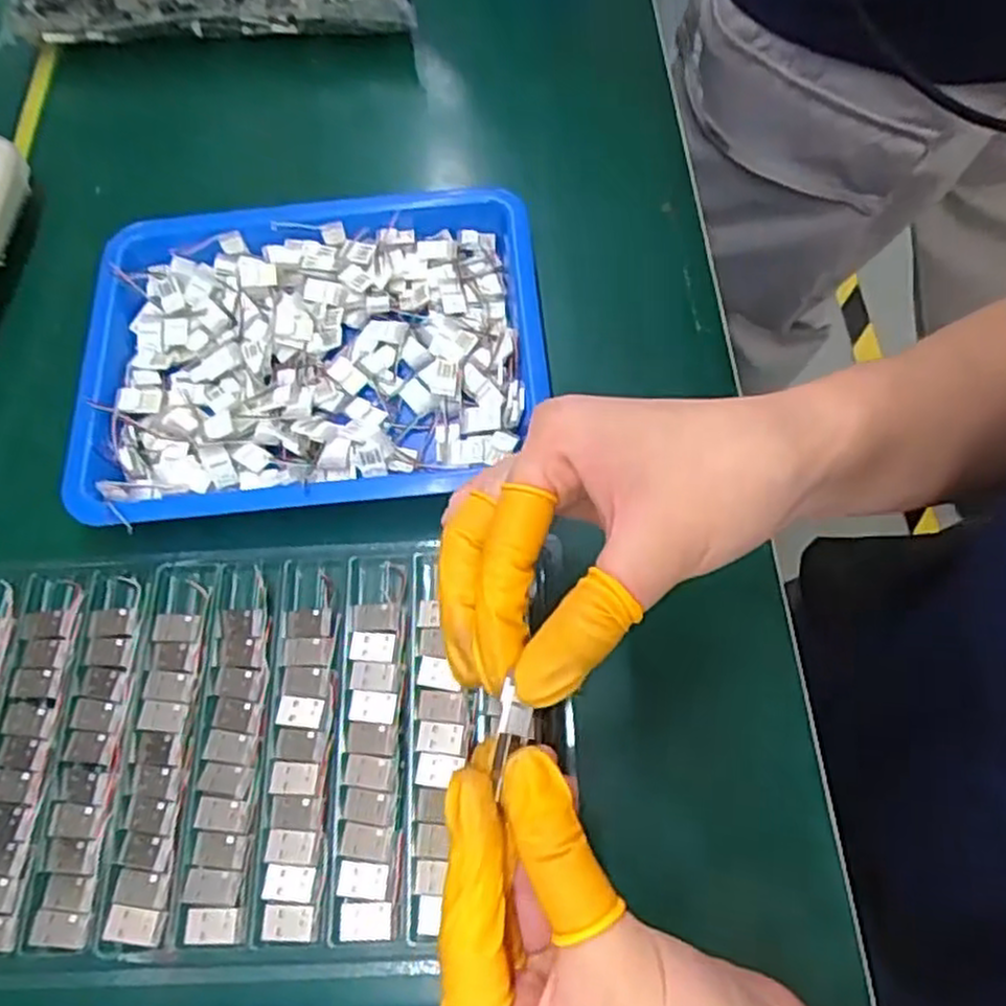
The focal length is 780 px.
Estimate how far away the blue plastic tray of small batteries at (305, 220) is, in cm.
37.5
